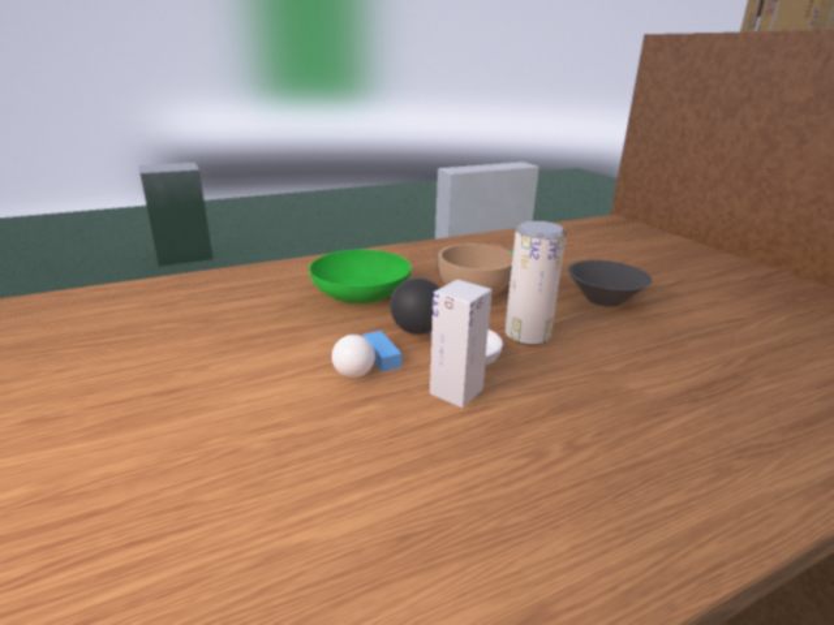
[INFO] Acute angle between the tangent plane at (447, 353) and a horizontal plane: 90°
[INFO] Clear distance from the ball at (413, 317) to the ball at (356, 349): 2.5 inches
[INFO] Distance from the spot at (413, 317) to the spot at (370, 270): 8.1 inches
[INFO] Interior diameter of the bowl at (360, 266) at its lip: 5.2 inches
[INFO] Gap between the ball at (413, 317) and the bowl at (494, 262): 2.3 inches
